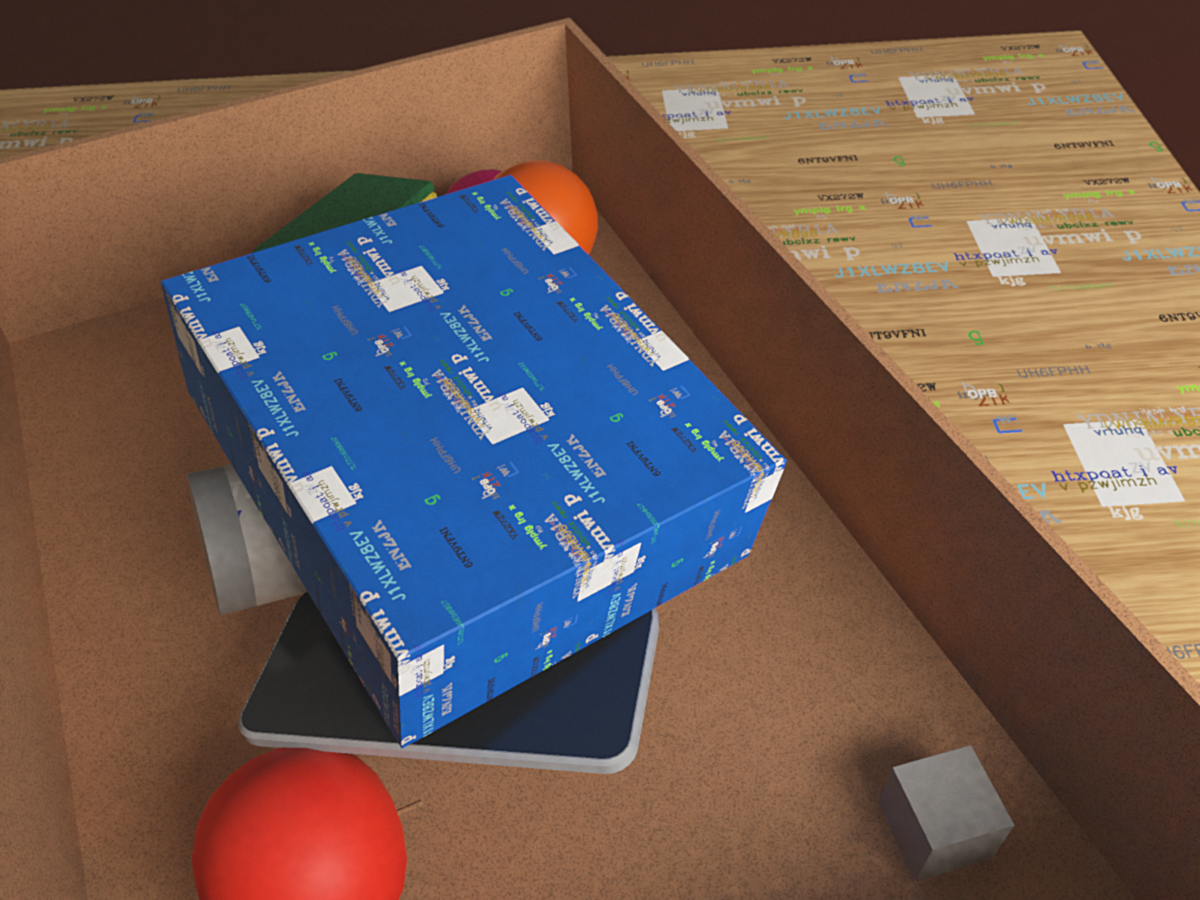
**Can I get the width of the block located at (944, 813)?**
roughly 4.6 centimetres

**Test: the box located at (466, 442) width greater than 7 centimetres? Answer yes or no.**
yes

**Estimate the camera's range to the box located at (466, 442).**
38.8 centimetres from the camera.

